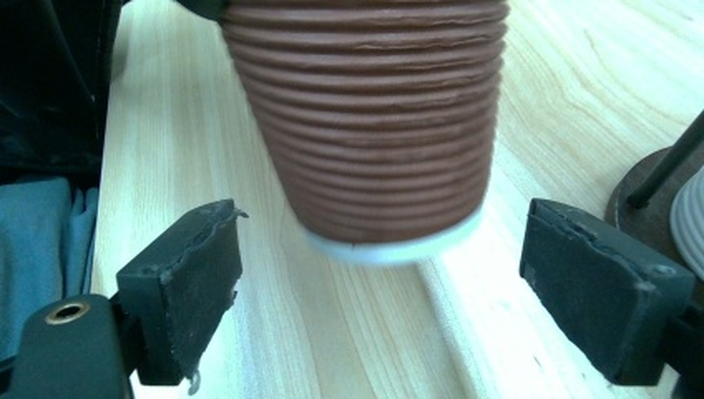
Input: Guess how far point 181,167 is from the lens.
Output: 24.5 centimeters
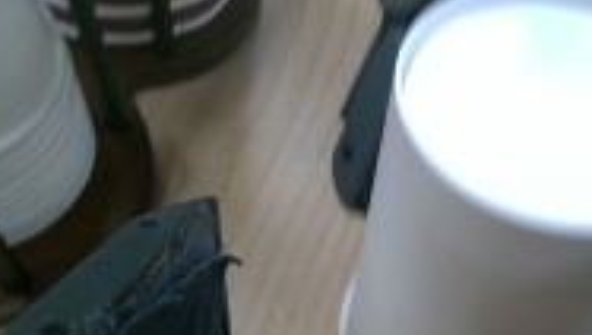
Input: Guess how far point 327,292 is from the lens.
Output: 24.0 centimeters
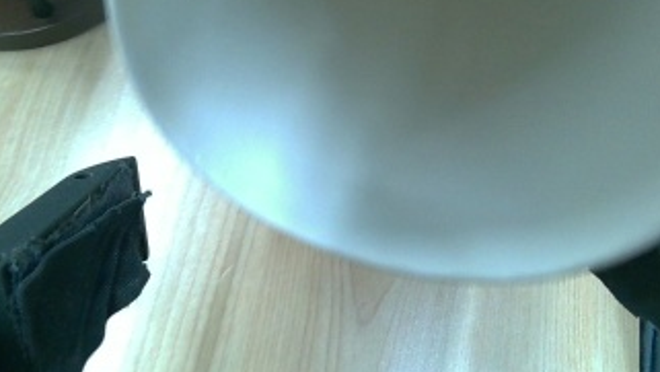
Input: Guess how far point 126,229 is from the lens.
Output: 8.1 centimeters
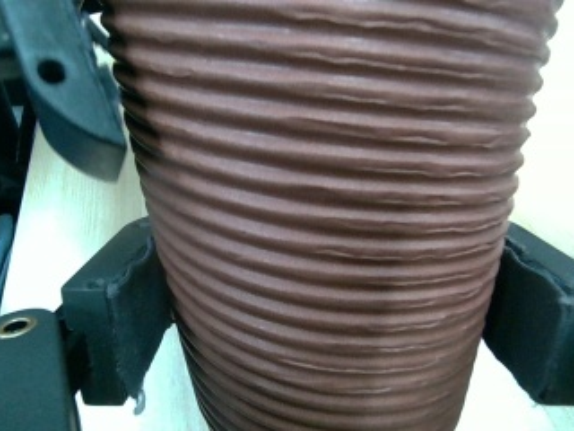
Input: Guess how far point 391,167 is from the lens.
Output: 5.0 centimeters
